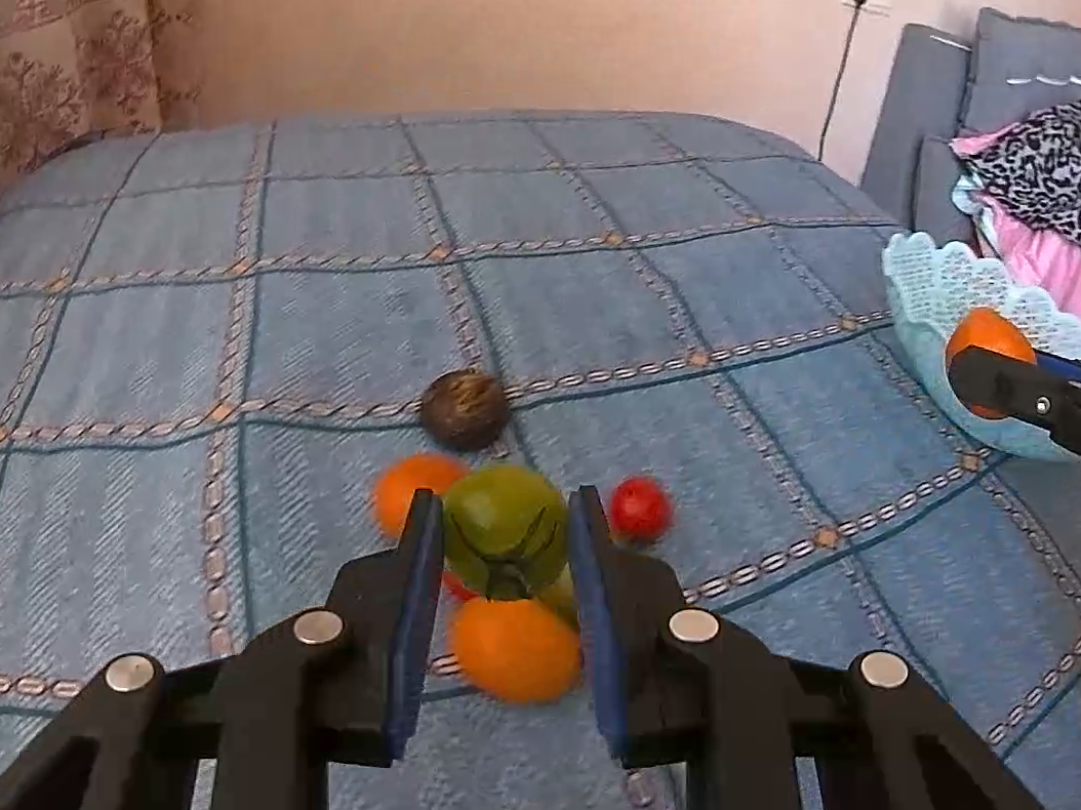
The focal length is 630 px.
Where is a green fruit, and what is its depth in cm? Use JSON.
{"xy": [506, 530], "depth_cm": 11.9}
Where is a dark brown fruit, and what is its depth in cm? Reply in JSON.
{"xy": [465, 407], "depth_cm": 27.4}
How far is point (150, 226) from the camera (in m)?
0.392
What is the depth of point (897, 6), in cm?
125.6
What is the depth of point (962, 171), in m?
1.262
